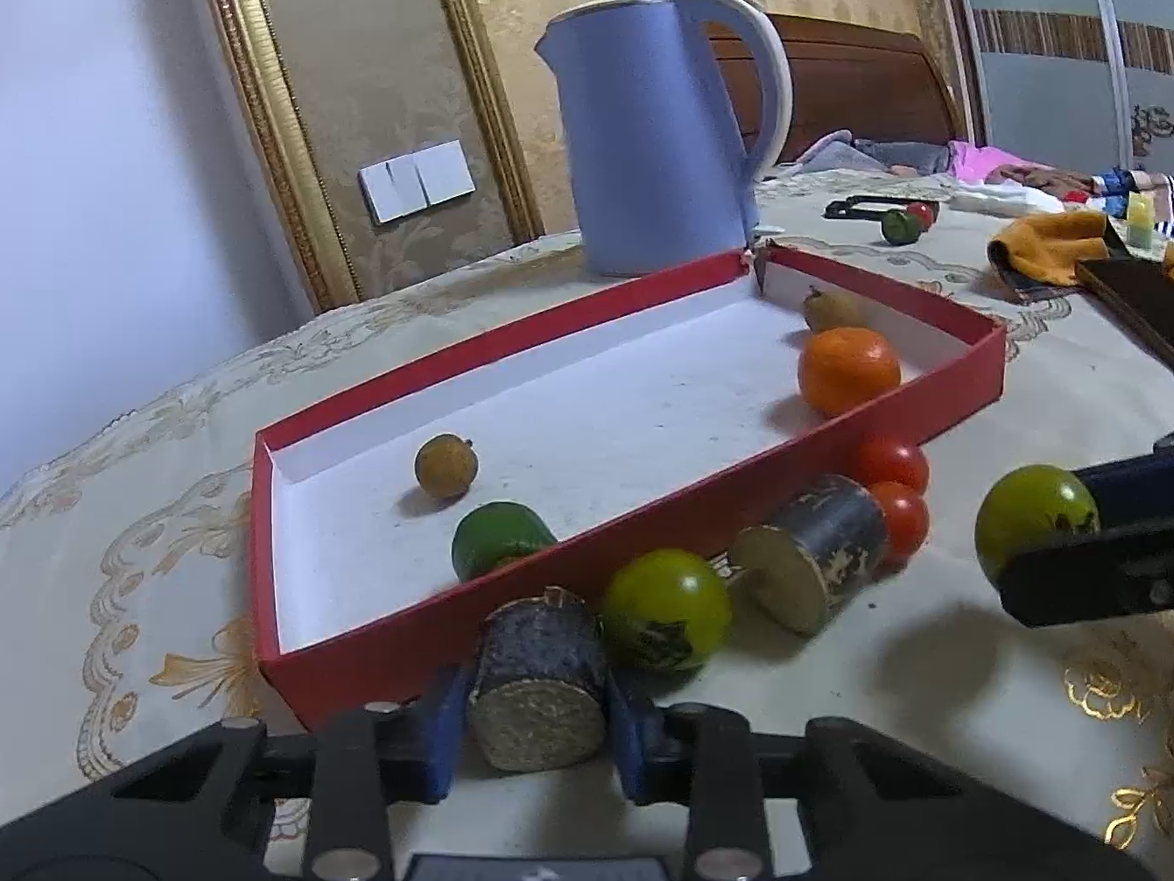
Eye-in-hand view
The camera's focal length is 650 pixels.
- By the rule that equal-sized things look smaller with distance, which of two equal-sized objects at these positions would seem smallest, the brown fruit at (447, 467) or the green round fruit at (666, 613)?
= the brown fruit
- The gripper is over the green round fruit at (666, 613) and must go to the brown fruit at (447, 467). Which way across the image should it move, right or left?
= left
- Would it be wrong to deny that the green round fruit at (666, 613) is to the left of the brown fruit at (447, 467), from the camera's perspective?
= no
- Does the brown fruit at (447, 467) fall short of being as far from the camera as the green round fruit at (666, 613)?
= no
